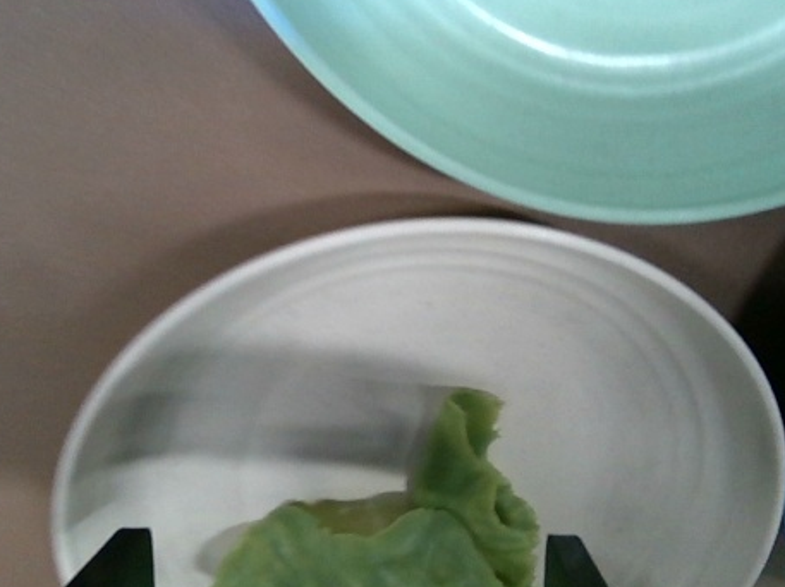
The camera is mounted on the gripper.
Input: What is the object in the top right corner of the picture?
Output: It is a mint-green plate, only partly in view.
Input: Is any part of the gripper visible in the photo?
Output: Yes, its dark fingertips show at the bottom edge.
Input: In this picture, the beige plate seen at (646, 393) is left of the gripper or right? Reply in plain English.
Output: Relative to the end effector, the beige plate seen at (646, 393) falls on the right.
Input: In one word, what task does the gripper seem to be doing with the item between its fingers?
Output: Grasping
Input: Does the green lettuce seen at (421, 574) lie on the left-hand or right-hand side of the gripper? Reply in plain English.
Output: To reach the green lettuce seen at (421, 574), the hand has to go right.
